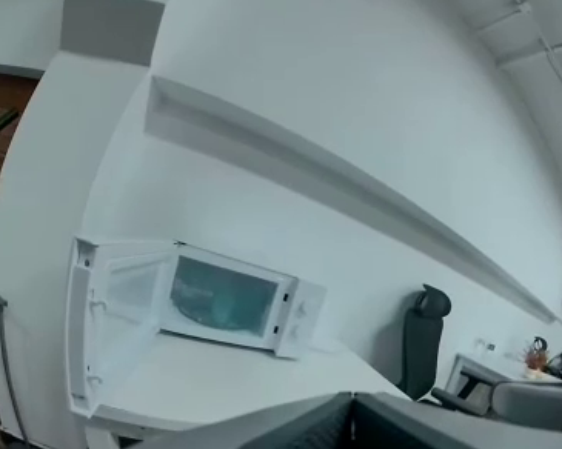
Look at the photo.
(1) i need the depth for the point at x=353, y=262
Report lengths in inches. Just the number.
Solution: 39.8
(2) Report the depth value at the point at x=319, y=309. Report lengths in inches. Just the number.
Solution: 25.1
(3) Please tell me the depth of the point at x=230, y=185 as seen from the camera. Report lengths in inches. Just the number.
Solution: 36.0
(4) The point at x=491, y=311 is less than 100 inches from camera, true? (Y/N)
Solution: Y
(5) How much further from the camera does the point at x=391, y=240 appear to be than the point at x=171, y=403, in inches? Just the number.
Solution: 28.8
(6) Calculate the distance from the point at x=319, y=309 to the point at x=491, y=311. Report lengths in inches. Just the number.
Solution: 68.9
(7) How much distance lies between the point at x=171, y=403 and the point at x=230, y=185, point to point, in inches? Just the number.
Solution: 28.6
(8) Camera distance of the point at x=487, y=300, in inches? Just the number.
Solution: 49.5
